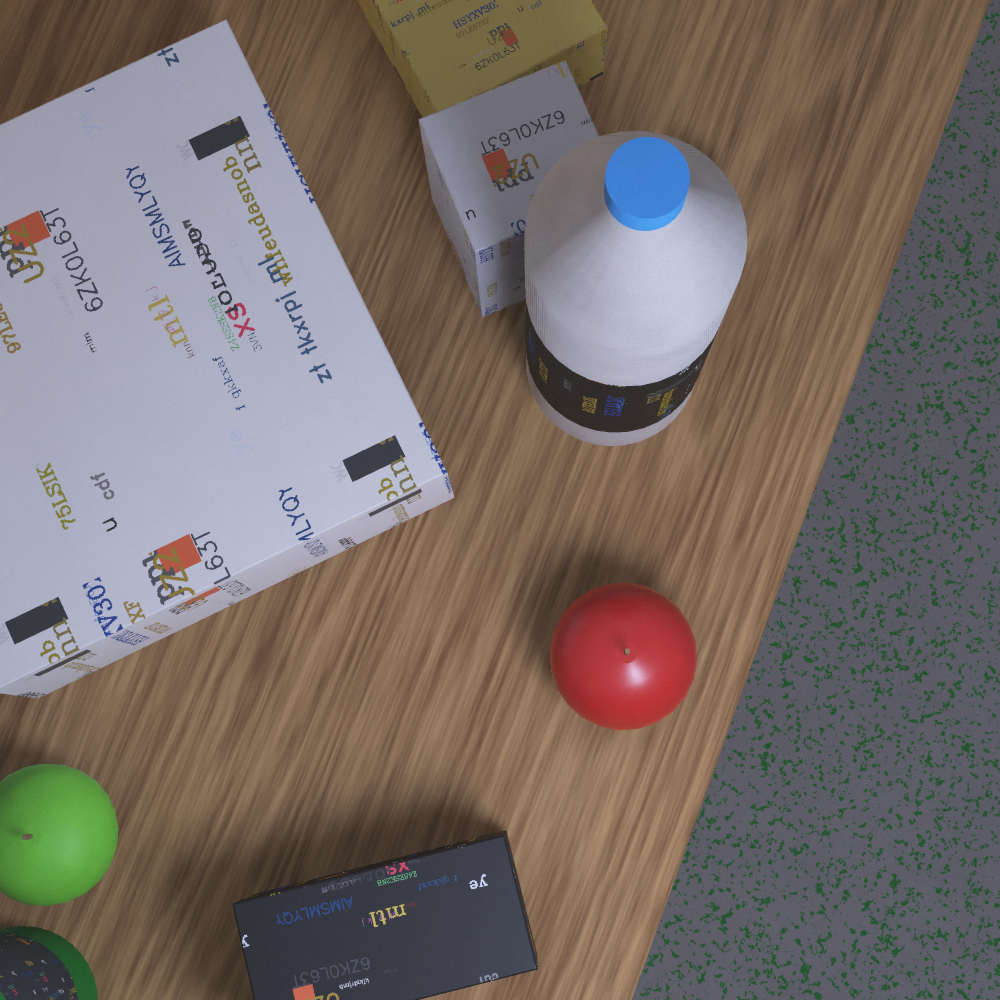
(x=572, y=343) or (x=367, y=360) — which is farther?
(x=367, y=360)

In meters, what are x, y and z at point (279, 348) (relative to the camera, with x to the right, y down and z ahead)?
(-0.104, -0.071, 0.907)

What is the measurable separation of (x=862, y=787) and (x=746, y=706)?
0.123 m

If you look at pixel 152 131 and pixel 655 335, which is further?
pixel 152 131

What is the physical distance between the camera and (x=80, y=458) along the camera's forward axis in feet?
2.956

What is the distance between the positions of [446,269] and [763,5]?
8.63 inches

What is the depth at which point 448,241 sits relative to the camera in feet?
3.282

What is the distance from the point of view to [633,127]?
3.304 feet

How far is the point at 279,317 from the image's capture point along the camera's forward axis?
0.909 meters

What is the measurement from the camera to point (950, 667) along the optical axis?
1704 mm

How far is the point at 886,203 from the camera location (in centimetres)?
99.9

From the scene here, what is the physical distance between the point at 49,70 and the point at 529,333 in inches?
12.96

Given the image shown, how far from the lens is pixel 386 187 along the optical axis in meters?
1.005

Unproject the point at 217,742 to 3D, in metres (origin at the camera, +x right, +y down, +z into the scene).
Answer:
(-0.142, 0.122, 0.966)

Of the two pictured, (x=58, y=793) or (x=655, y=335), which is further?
(x=58, y=793)

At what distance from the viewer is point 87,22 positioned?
1.020 m

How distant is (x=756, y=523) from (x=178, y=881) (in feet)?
1.118

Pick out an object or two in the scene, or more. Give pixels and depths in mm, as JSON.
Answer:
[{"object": "bottle", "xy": [627, 282], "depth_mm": 724}]
